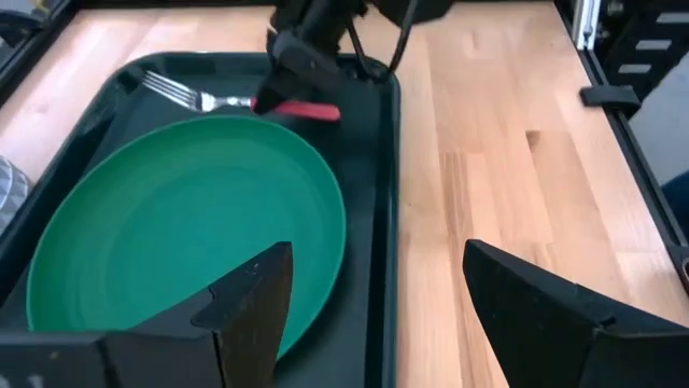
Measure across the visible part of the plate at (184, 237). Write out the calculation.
Real size: about 25.1 cm
Edges: (54, 214), (344, 245)
Size in the image = sqrt((344 - 54)^2 + (245 - 214)^2) = 292 px
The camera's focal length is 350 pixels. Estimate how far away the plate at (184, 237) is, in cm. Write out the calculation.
Depth = focal length * real size / size in the image = 350 * 25.1 / 292 = 30.1 cm
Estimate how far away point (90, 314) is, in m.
0.28
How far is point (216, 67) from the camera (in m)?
0.44
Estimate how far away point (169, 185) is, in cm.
34.6
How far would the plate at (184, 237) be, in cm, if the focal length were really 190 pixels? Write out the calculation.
Depth = focal length * real size / size in the image = 190 * 25.1 / 292 = 16.3 cm
